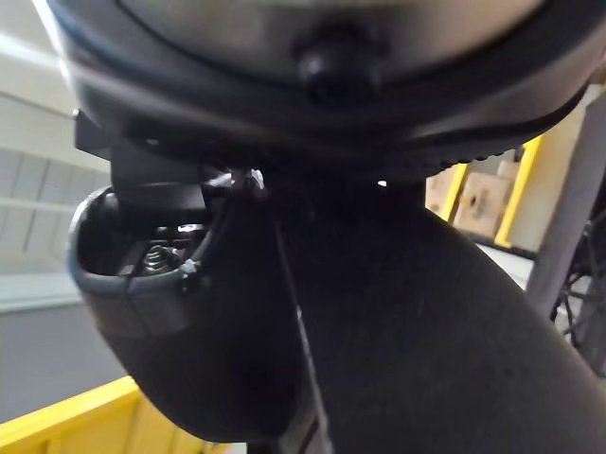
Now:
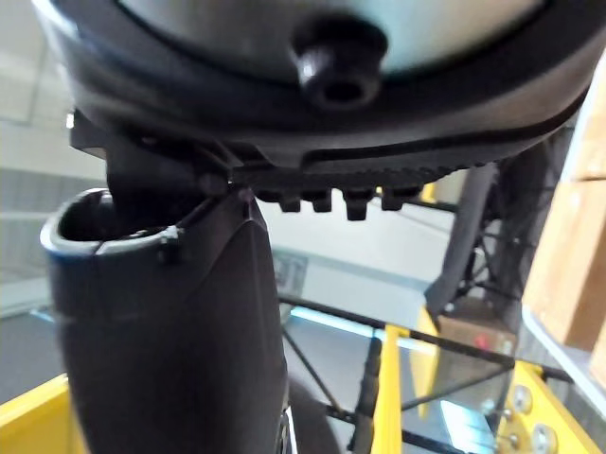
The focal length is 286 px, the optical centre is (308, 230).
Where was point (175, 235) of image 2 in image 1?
moved
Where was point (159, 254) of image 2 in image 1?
on the gripper
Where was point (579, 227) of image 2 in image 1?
out of view
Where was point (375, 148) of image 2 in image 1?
on the gripper
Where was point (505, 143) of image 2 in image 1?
on the gripper
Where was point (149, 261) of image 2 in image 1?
on the gripper
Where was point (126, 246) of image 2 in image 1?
moved
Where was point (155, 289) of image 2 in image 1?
on the gripper
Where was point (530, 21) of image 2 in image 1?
on the gripper
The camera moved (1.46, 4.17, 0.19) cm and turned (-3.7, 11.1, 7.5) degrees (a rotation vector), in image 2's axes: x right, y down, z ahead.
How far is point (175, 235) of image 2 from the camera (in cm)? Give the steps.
Match in image 1: it moved, so can't triangulate
Depth ≈ 5.6 cm
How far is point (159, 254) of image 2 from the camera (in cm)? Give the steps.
Match in image 1: it moves with the camera, so can't triangulate
Depth ≈ 5.5 cm
